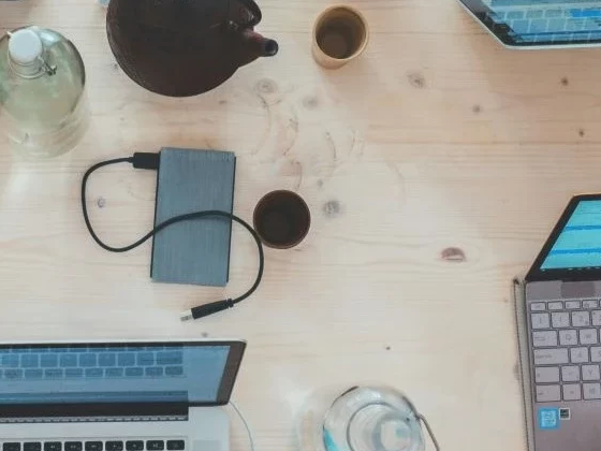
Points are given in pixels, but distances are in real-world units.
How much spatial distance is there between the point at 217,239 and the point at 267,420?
0.20 m

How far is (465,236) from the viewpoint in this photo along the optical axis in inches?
43.0

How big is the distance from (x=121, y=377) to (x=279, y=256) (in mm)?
236

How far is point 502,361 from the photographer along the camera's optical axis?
1.08m

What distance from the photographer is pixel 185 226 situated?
3.38 feet

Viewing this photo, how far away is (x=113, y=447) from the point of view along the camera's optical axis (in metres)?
0.96

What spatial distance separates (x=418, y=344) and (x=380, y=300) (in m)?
0.06

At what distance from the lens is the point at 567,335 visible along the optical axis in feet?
3.52

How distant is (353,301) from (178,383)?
232 millimetres

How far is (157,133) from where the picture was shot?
105 cm

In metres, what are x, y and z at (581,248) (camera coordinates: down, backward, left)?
(0.02, -1.02, -0.28)

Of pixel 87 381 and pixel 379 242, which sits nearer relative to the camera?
pixel 87 381

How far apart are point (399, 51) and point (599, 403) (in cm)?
44

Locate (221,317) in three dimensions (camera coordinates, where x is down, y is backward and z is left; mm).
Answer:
(100, -1037, 87)

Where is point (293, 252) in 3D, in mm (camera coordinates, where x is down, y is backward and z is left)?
(30, -1055, 9)

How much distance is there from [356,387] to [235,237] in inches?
8.1

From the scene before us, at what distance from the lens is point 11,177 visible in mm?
1020

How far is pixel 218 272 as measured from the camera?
1033mm

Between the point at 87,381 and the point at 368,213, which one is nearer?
the point at 87,381

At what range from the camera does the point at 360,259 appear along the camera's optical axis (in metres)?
1.07
